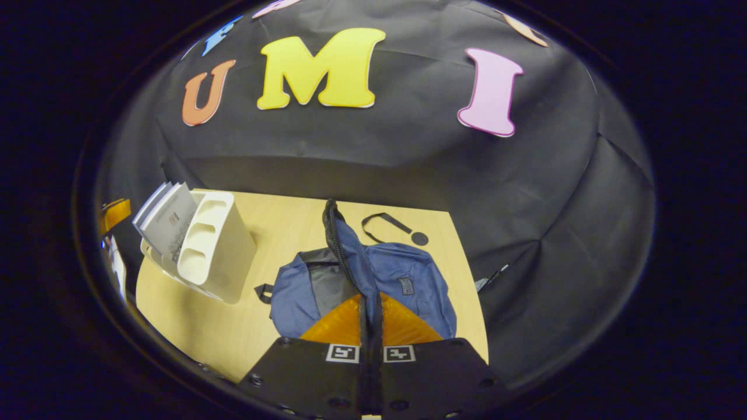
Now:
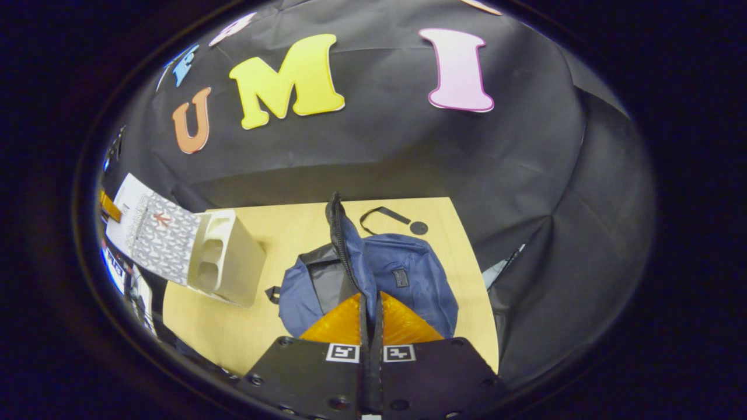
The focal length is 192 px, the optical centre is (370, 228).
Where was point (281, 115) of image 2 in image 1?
[303, 101]
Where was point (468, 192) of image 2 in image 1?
[467, 209]
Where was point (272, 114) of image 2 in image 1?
[294, 98]
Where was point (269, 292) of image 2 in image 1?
[259, 290]
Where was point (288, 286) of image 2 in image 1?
[283, 286]
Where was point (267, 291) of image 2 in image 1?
[257, 289]
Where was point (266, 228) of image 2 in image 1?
[258, 218]
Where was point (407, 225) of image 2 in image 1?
[409, 234]
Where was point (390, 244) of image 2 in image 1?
[396, 253]
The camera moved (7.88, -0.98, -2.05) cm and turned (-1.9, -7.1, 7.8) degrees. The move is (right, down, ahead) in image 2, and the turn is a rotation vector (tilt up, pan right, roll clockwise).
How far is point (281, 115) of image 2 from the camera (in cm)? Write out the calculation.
In image 1: (303, 101)
Lens distortion: too large to triangulate
Depth by eye ~ 44.8 cm
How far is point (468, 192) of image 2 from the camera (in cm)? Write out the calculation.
In image 1: (467, 209)
Lens distortion: too large to triangulate
Depth by eye ~ 63.8 cm
